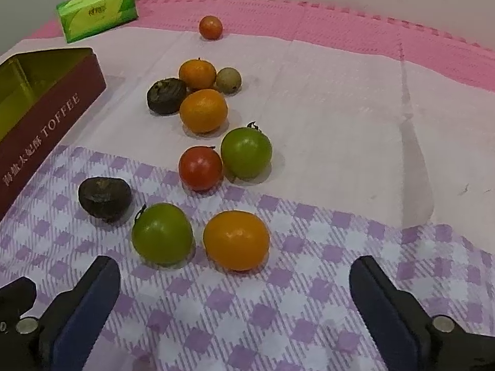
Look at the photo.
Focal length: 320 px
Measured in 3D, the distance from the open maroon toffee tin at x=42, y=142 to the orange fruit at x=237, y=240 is 21.4 cm.
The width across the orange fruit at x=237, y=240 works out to 3.9 cm.
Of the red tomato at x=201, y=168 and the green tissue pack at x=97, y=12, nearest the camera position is the red tomato.
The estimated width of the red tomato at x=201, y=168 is 3.1 cm.
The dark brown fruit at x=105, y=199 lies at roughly 20.0 cm from the camera.
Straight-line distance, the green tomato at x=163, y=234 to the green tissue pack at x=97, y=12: 44.2 cm.
